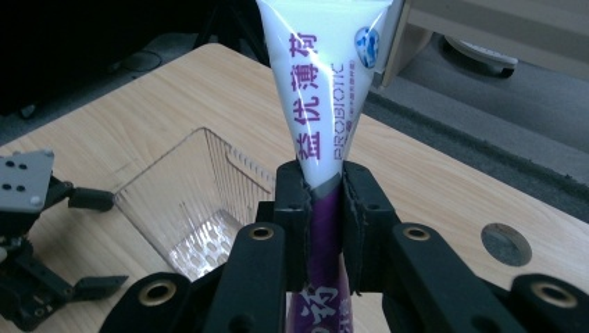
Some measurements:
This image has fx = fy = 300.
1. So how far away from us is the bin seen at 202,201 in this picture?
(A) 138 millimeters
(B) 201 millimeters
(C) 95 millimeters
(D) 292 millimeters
(D) 292 millimeters
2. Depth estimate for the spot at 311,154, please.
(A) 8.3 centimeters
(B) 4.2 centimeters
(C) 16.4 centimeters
(A) 8.3 centimeters
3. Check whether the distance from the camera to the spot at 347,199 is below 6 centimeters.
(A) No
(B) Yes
(A) No
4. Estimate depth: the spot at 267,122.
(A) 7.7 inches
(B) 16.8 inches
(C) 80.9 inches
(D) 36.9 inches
(B) 16.8 inches
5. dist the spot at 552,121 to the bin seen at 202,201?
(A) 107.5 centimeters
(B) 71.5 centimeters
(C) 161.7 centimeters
(C) 161.7 centimeters
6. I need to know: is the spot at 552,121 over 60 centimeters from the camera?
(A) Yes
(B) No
(A) Yes
